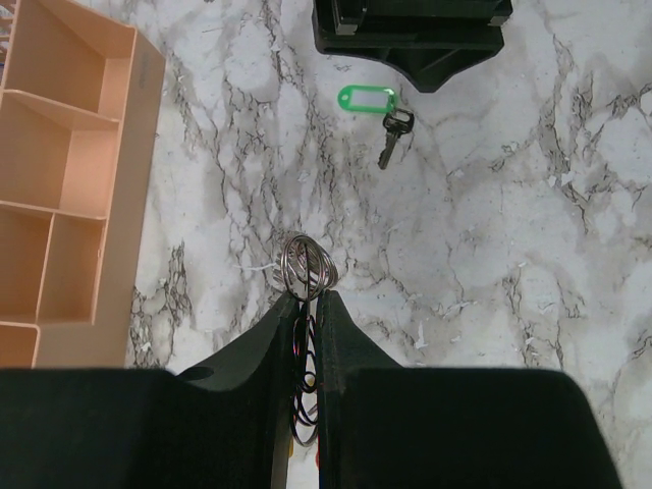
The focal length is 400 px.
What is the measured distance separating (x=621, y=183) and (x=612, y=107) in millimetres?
59

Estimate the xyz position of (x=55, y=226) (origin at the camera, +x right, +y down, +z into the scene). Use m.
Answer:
(-0.201, -0.017, 0.289)

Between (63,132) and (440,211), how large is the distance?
0.316 meters

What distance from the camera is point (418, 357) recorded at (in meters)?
0.295

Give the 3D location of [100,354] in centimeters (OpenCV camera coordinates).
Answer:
(-17.6, 8.0, 30.4)

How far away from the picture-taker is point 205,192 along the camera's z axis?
34.0cm

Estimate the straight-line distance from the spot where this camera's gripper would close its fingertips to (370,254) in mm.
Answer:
167

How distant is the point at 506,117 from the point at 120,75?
0.343 m

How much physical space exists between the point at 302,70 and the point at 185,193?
14.5 centimetres

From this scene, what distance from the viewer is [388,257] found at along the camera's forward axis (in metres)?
0.308

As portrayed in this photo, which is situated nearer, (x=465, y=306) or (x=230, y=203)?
(x=465, y=306)

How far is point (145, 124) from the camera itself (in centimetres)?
34.1

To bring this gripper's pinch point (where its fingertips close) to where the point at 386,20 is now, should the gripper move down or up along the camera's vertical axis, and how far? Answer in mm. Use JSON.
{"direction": "up", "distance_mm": 127}

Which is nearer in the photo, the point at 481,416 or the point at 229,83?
the point at 481,416

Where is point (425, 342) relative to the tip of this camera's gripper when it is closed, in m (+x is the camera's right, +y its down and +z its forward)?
(0.078, 0.050, 0.146)

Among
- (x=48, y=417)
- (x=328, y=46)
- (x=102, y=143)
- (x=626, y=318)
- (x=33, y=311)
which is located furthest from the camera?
(x=102, y=143)

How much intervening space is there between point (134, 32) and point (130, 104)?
0.064 metres

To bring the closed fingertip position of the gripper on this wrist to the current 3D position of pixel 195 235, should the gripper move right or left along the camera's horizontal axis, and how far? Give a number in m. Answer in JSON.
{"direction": "left", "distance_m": 0.106}

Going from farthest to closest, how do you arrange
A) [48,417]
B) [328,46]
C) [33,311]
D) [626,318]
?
1. [33,311]
2. [626,318]
3. [328,46]
4. [48,417]

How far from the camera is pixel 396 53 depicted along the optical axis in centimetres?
22.4

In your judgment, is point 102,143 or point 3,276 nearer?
point 3,276

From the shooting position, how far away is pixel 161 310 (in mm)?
332

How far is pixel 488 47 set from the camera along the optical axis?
8.14 inches

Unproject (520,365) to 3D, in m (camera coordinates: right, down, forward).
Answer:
(0.136, 0.082, 0.283)

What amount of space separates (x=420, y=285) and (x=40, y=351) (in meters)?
0.259

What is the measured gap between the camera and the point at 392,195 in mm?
314

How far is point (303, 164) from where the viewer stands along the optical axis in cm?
33.0
